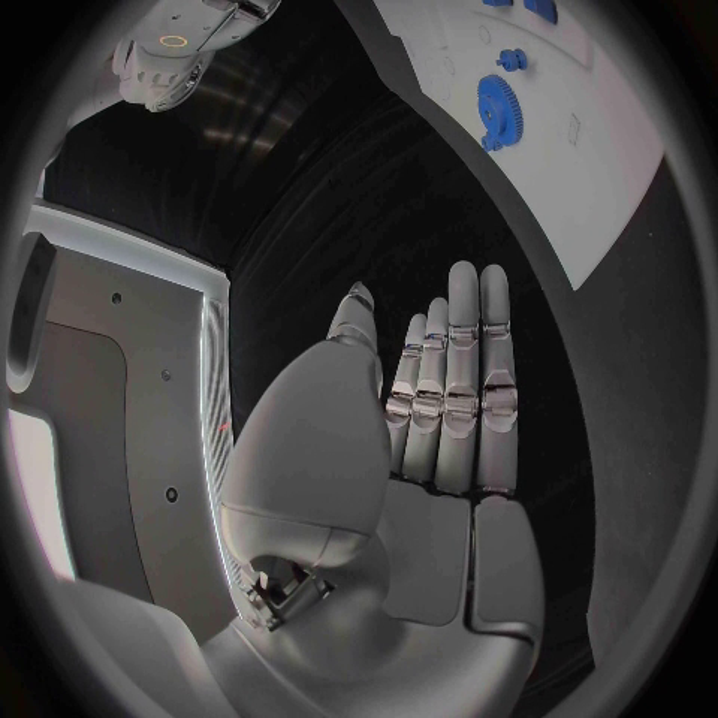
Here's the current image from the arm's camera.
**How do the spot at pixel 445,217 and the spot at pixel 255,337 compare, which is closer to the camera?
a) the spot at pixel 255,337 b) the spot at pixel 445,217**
b

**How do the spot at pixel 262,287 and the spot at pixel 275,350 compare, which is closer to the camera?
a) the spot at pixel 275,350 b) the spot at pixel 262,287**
a

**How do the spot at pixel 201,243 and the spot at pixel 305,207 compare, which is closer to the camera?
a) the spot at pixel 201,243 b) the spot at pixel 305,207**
b

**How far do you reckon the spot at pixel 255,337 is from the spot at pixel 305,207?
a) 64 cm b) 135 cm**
a

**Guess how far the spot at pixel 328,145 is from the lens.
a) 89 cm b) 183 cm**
a

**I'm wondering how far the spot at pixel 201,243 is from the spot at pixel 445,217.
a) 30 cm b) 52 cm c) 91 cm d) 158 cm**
d

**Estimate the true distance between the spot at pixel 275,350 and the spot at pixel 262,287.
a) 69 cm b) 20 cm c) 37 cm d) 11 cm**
c

